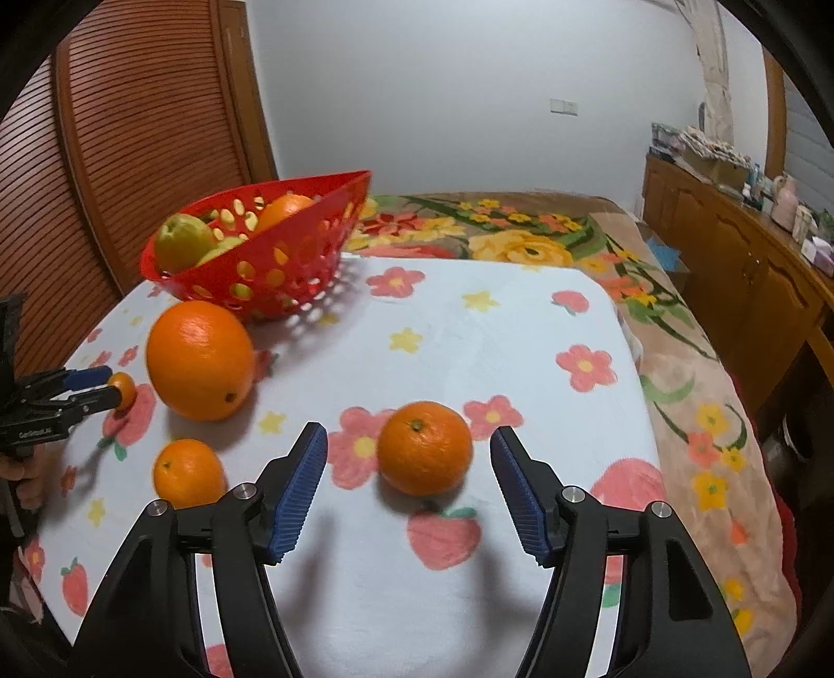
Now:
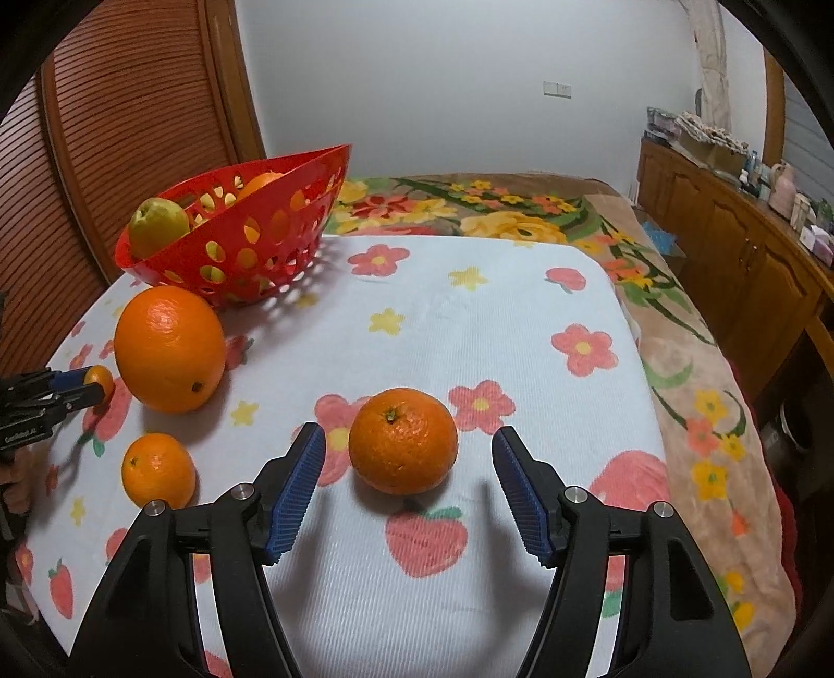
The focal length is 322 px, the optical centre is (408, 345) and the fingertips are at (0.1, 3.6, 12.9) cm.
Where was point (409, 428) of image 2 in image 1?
[432, 435]
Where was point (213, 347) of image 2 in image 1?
[244, 360]
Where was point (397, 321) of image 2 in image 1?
[415, 340]
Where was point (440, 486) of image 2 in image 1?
[456, 489]
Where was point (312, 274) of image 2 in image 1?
[332, 294]
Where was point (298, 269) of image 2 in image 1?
[319, 289]
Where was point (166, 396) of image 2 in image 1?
[199, 404]
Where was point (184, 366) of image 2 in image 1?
[218, 377]
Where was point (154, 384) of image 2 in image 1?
[187, 393]
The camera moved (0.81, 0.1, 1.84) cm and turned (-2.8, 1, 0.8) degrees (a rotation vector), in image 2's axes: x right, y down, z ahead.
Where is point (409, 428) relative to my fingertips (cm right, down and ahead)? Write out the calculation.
In image 1: (432, 435)
Lens distortion: small
Without the rotation = (432, 435) rotated by (2.8, -1, -0.8) degrees = (427, 418)
Shift in x = 427 - 409 = 18 px
Pixels from centre = 427 - 408 = 19 px
Depth = (focal length × move right - pixels from centre × move ahead) / shift = (322 × 0.81 - 19 × 1.84) / 18 = (260.82 - 34.96) / 18 = 225.86 / 18 = 12.5 cm
Right of the camera = (x - centre x) × depth / focal length = (409 - 408) × 12.5 / 322 = 0.0 cm
Down from the camera = (y - centre y) × depth / focal length = (428 - 345) × 12.5 / 322 = 3.2 cm
From the fingertips = (right, down, depth) - fingertips = (0.0, 3.2, 12.5) - (0.1, 3.6, 12.9) = (-0.1, -0.4, -0.4) cm
Would closing now pinch that exact spot? yes
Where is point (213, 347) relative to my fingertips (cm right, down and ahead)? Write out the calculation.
In image 1: (244, 360)
Lens distortion: too large to triangulate
Estimated depth ≈ 16.4 cm
Right of the camera ≈ -11.4 cm
Down from the camera ≈ 0.1 cm
From the fingertips = (right, down, depth) - fingertips = (-11.4, 0.1, 16.4) - (0.1, 3.6, 12.9) = (-11.5, -3.5, 3.5) cm
Would closing now pinch that exact spot? no
